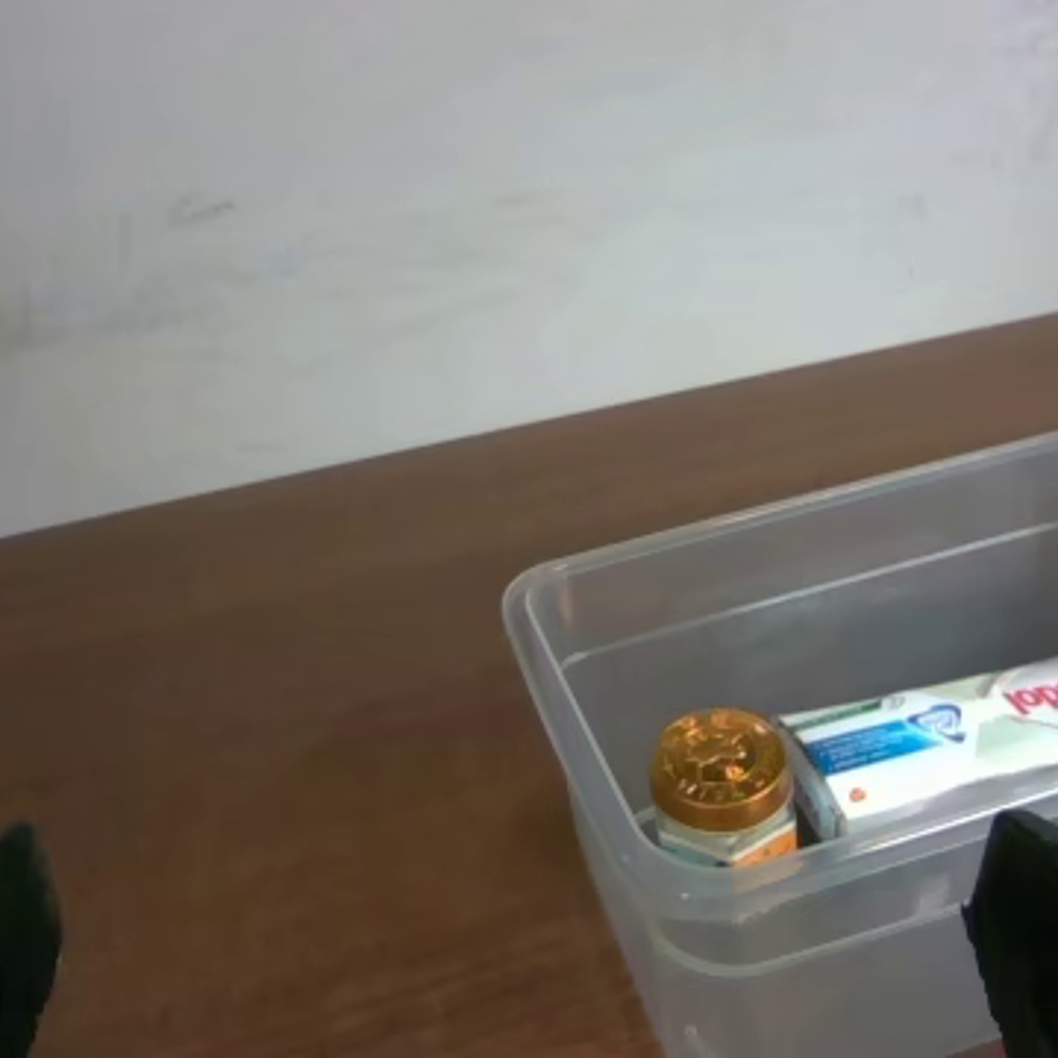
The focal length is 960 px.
Compute the norm of the vector from the container seen at [974, 562] to the gold lid seen at [718, 765]. In m, please. Roughly is fine. Number only.
0.12

Before I do anything, I need to know how wide the gold lid is. In m, please. Roughly is fine. Number only.
0.04

